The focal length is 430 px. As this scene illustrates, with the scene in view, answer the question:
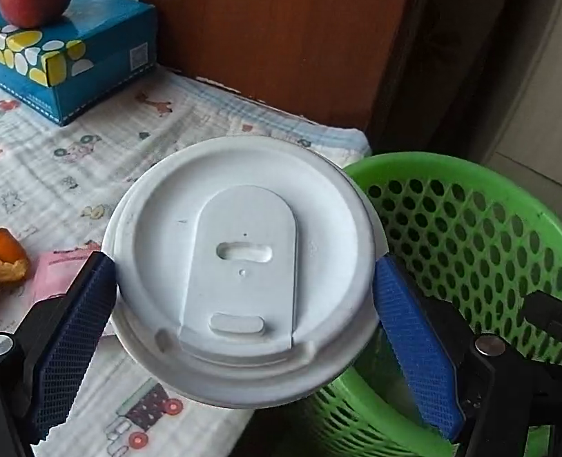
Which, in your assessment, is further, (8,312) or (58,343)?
(8,312)

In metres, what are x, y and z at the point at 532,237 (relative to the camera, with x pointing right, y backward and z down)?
(0.235, -0.350, 0.018)

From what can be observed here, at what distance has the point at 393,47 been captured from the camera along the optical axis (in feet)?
1.198

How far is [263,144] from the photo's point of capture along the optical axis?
0.134 metres

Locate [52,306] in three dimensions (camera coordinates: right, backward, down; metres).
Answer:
(-0.052, -0.088, 0.020)

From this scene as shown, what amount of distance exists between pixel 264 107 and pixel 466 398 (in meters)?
0.424

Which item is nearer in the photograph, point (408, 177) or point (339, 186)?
point (339, 186)

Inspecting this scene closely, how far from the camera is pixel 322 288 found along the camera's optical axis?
0.388 ft

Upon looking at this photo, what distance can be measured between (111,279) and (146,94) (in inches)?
15.02

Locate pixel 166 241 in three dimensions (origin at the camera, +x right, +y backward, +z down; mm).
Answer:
(-33, -121, 4)

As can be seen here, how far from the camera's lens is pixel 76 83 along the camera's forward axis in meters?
0.369

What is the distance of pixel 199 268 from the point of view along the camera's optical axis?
0.117 metres

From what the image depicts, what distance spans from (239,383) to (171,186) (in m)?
0.062

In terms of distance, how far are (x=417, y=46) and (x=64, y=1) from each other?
0.547 metres

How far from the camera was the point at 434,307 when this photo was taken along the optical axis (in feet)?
0.311

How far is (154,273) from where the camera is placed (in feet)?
0.381

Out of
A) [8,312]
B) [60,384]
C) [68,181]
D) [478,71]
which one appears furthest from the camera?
[478,71]

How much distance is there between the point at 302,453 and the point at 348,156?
0.303 meters

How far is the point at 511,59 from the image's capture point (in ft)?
1.951

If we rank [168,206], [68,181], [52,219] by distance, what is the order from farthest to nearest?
[68,181], [52,219], [168,206]

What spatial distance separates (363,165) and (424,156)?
66 millimetres

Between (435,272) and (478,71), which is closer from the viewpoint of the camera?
(435,272)

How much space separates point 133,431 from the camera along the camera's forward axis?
0.721 ft
